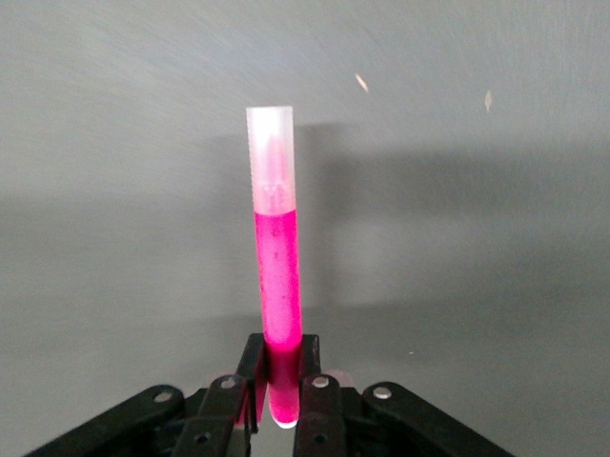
Where along the depth axis is the pink marker at pixel (276, 286), counting from the camera? -> I'd say 13 cm.
Is the camera closer to pixel (47, 352) than to pixel (509, 155)? Reply YES or NO. -> NO.
Estimate, in the real 3D scene, the distance from the pink marker at pixel (276, 286) to pixel (334, 111). -> That's roughly 8 cm.
